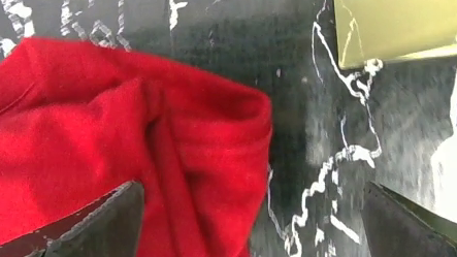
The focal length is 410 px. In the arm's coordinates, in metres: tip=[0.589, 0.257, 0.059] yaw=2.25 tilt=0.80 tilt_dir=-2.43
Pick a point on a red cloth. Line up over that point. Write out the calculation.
Red cloth: at (71, 120)
Going straight down, the gripper lands at: (253, 180)
Gap right in the picture ≈ -0.073 m
Gap up in the picture ≈ 0.027 m
Picture right, in the arm's axes = (cos(yaw), sin(yaw)) = (cos(2.25), sin(2.25)) = (-0.628, 0.778)
Picture up, in the arm's axes = (-sin(yaw), cos(yaw)) = (-0.778, -0.628)
Move = gap right × picture right + gap up × picture up = -0.073 × (-0.628, 0.778) + 0.027 × (-0.778, -0.628) = (0.025, -0.074) m
New position = tip + move = (0.589, 0.257) + (0.025, -0.074) = (0.614, 0.183) m
Length of the move = √(0.025² + (-0.074)²) = 0.078 m
Lined up before moving (within 0.02 m)? 0.078 ≥ 0.02, so no
